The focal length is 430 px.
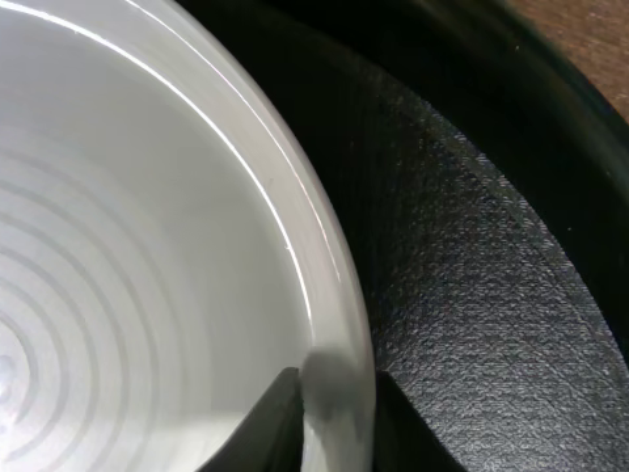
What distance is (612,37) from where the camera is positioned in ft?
0.299

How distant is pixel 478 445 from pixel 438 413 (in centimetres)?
1.3

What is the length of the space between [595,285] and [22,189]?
132 mm

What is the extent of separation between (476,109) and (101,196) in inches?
3.32

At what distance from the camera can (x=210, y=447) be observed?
10.1 centimetres

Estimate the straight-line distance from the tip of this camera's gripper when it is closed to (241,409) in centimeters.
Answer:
2.2

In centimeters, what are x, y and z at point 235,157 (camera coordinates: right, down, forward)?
(-1.7, -1.7, 9.2)

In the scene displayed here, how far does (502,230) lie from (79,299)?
0.099 m

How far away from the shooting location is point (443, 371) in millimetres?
98

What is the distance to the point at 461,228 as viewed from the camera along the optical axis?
94 mm

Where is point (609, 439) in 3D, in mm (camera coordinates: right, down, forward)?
(71, 49, 98)

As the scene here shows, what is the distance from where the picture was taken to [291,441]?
0.246ft

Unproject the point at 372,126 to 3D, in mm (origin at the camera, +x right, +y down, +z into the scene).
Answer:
(13, -24, 93)

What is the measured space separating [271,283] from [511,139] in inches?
2.33

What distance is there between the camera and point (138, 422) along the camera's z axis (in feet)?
0.337

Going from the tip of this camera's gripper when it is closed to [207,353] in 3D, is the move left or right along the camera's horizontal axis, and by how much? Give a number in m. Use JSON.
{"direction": "left", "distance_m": 0.028}

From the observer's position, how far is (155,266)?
0.325 feet

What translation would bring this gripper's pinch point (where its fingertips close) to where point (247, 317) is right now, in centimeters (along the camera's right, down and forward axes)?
(-1.9, -1.6, 0.1)

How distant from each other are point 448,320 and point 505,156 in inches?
1.52

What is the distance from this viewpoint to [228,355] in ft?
0.320

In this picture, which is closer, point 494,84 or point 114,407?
point 494,84

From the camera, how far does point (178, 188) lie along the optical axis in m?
0.095
